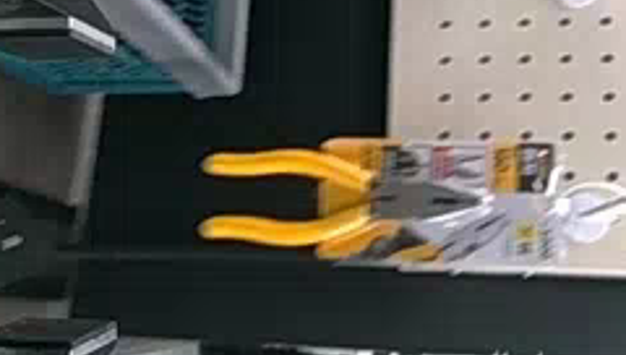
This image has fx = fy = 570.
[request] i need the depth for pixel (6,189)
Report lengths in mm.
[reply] 414 millimeters
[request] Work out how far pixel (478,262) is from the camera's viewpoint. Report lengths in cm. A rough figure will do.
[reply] 33 centimeters
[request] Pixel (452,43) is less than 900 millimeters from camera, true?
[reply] Yes
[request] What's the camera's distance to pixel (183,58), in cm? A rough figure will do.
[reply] 36 centimeters
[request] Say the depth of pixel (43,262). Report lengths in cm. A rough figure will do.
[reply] 45 centimeters
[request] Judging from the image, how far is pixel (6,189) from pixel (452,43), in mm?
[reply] 337 millimeters
